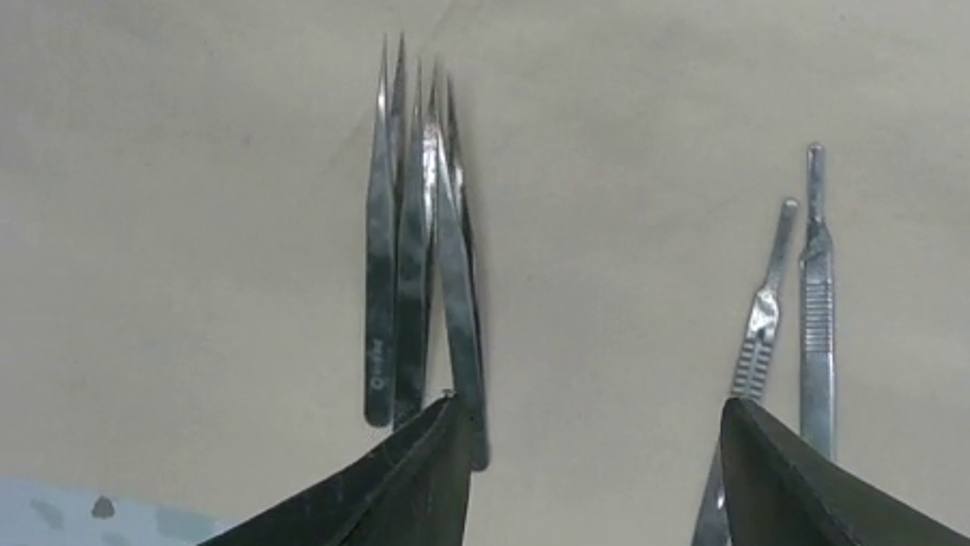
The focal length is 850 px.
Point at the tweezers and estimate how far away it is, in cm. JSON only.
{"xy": [381, 196], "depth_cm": 27.1}
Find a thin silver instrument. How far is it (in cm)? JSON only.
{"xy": [764, 319], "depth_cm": 26.8}
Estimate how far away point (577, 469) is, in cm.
29.1
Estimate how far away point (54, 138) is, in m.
0.282
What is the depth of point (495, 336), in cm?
28.1
